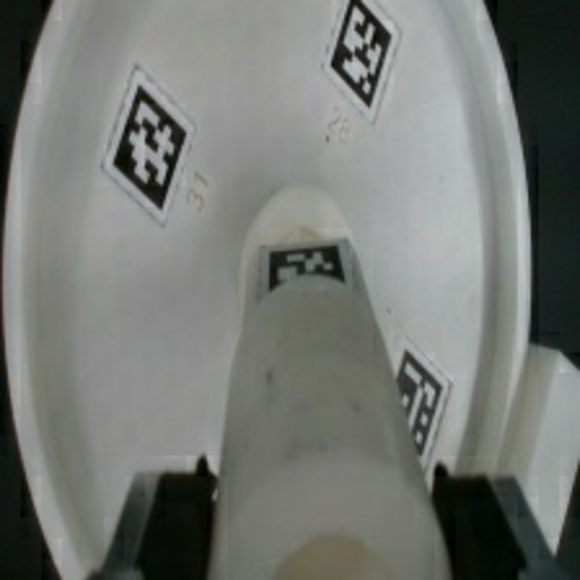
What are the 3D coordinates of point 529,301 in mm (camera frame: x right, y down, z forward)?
(107, 4, 187)

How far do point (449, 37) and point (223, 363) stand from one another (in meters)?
0.127

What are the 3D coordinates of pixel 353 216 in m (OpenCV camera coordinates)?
(0.026, -0.017, 0.176)

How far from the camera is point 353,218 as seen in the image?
176 millimetres

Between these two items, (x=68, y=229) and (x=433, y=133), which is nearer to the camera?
(x=68, y=229)

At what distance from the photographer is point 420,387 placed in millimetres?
183

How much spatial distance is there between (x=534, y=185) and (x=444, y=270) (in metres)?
0.053

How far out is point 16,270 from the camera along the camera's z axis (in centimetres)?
14.6

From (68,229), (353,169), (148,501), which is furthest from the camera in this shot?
(353,169)

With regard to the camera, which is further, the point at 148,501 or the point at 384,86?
the point at 384,86

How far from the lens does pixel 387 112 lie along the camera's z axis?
0.178 m

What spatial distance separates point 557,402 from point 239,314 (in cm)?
13.3

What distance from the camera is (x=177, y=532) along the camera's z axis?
0.079 meters

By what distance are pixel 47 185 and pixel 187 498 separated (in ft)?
0.347

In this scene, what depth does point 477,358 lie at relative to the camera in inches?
7.40

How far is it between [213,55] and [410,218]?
9.2 cm

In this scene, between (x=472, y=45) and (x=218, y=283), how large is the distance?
0.416 ft

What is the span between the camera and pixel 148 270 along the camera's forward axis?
161 mm

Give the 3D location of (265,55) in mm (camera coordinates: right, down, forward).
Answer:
(-12, -53, 168)

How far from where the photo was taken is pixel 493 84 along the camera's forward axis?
18.5cm

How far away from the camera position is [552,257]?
19.7 centimetres

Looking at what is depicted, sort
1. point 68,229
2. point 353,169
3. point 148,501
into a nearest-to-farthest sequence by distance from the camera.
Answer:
1. point 148,501
2. point 68,229
3. point 353,169

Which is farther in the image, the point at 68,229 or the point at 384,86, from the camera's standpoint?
the point at 384,86
